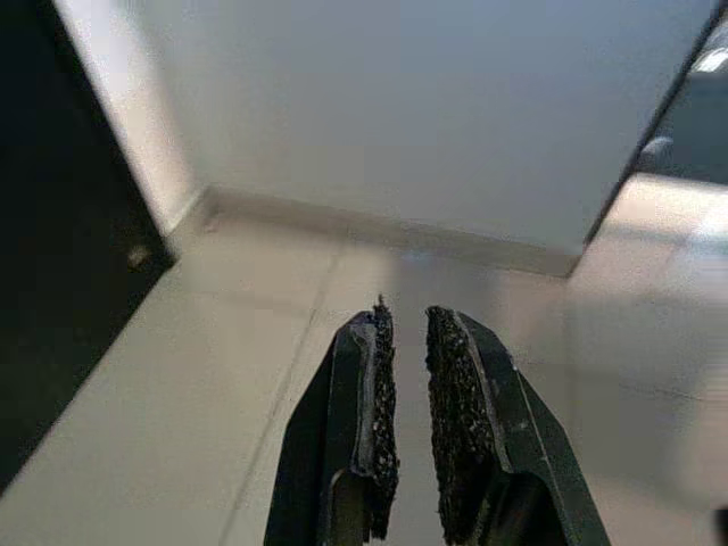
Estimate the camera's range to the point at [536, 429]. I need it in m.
Depth: 0.070m.
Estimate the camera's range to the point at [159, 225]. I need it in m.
Depth: 0.963m.
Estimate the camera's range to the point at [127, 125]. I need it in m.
Depth: 0.848m.
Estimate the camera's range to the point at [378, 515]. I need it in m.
Depth: 0.071m.
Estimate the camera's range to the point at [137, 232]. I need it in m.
Depth: 0.916m.
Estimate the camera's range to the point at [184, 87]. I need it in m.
Depth: 0.911m.
